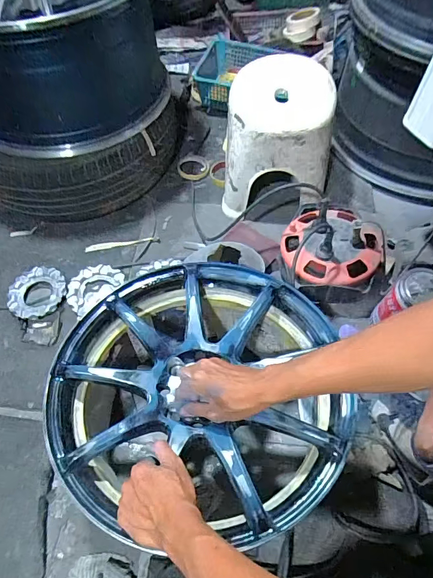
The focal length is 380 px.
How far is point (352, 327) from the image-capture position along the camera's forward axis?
0.798 metres

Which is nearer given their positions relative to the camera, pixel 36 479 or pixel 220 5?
pixel 36 479

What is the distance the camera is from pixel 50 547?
1.863 ft

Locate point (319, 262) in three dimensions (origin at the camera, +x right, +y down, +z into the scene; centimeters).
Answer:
(20.6, -4.5, 79.5)

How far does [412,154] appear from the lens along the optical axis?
95.5 cm

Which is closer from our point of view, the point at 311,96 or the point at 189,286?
the point at 189,286

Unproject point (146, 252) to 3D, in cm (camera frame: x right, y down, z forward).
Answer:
(-17.0, -7.8, 93.5)

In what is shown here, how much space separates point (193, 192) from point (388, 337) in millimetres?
755

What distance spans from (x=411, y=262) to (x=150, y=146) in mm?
619

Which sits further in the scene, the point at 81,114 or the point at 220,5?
the point at 220,5

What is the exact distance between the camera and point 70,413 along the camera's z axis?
1.753 feet

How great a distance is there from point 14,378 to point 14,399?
1.81 inches

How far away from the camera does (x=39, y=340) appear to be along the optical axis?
0.802 m

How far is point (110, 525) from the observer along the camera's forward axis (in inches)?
16.74

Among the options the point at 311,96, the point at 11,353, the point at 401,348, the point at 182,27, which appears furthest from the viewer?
the point at 182,27

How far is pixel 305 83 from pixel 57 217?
0.639m

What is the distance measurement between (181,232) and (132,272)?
0.525 ft

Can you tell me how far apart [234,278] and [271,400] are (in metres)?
0.263

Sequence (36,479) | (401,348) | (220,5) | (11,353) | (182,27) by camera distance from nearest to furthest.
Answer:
(401,348), (36,479), (11,353), (220,5), (182,27)

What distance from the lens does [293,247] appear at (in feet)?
2.934

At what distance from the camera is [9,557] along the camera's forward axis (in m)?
0.560

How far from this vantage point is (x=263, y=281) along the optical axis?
2.110 feet

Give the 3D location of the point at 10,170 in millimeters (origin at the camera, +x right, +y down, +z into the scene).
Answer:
(-447, -248, 867)
